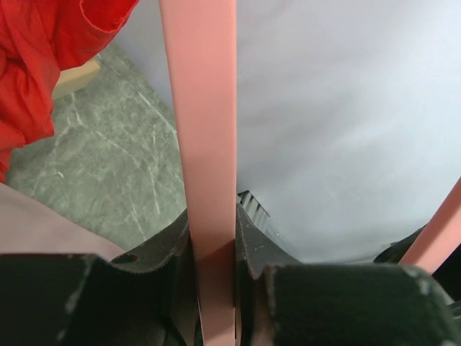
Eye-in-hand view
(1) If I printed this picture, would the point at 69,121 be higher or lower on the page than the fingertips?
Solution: Higher
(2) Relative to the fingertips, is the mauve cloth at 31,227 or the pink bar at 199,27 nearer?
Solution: The pink bar
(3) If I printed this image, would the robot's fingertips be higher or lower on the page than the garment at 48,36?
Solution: Lower
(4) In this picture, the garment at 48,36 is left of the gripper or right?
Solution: Left
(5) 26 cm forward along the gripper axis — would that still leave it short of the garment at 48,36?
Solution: No
